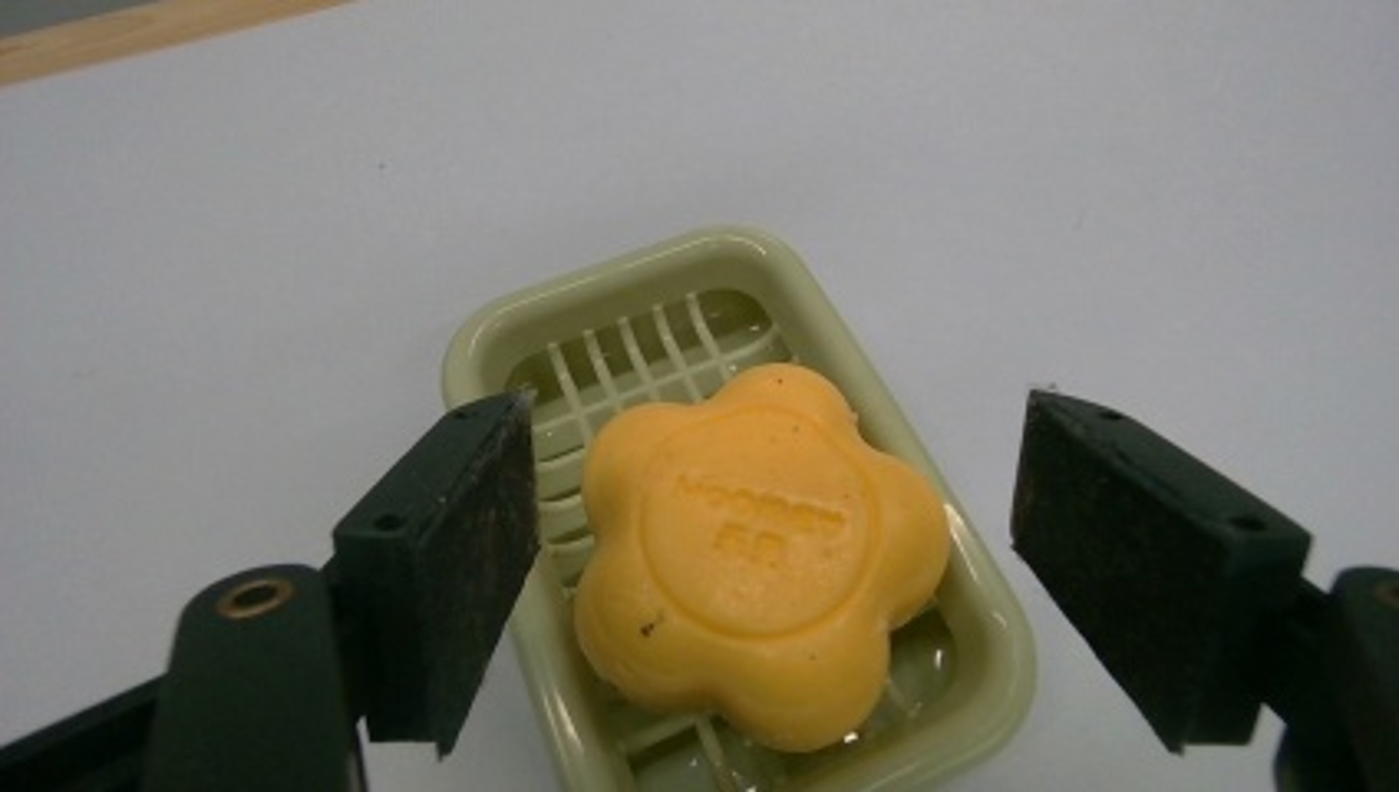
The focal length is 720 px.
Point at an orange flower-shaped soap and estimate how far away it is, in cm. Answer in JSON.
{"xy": [770, 556], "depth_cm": 11.0}
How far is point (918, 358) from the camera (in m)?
0.19
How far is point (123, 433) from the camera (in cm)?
18.0
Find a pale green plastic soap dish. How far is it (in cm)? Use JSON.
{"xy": [628, 334], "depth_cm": 17.0}
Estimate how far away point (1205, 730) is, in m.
0.07
